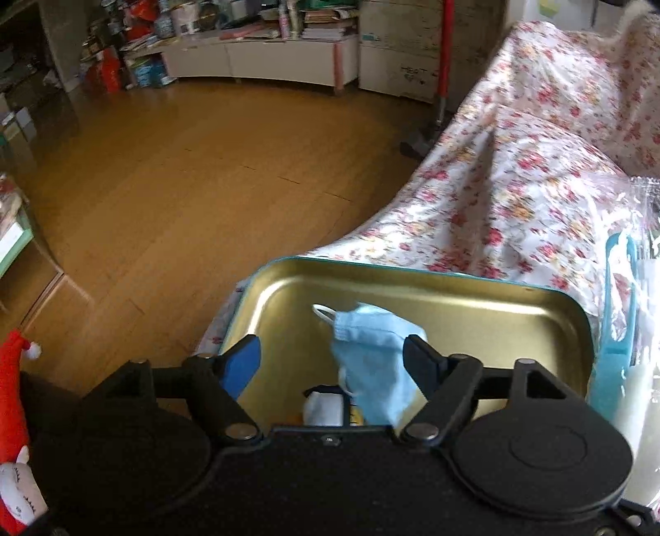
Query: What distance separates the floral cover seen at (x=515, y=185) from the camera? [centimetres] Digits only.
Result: 34.2
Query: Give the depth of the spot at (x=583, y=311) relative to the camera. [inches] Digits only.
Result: 7.7
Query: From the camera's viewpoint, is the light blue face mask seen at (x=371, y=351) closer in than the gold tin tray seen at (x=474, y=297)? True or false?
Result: True.
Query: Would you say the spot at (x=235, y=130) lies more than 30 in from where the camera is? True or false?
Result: True.
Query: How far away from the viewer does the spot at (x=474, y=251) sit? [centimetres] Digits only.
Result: 33.0
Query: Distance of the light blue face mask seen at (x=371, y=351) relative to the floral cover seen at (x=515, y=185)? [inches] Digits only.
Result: 12.2
